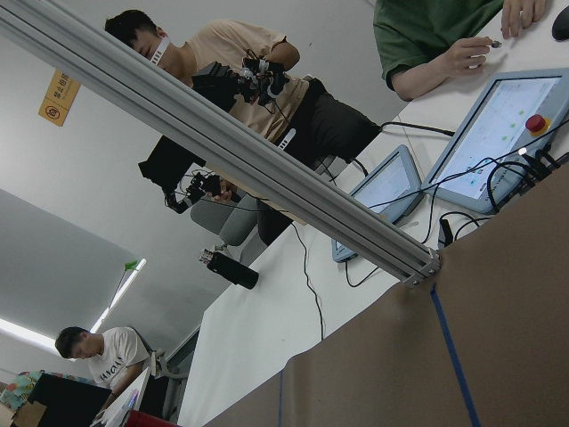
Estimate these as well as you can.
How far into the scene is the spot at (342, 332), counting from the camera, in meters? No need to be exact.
0.76 meters.
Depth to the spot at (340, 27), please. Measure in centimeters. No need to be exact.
222 centimeters.
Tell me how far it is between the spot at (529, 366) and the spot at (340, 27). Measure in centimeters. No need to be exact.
212 centimeters.
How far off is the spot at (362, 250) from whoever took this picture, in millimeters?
612 millimeters.
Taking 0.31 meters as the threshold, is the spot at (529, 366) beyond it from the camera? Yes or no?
Yes.
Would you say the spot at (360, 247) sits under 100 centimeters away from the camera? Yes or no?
Yes.
